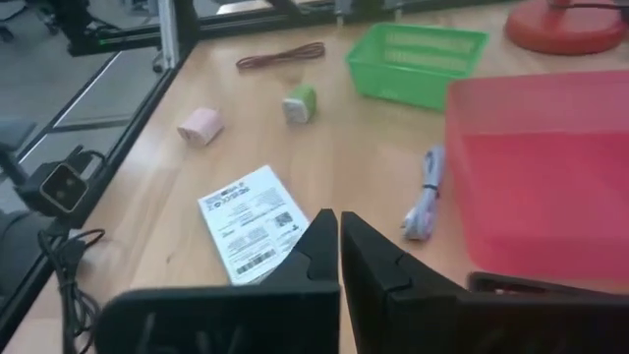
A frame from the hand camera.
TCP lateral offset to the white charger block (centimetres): 15.1 to the left
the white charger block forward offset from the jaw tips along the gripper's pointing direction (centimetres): 30.1
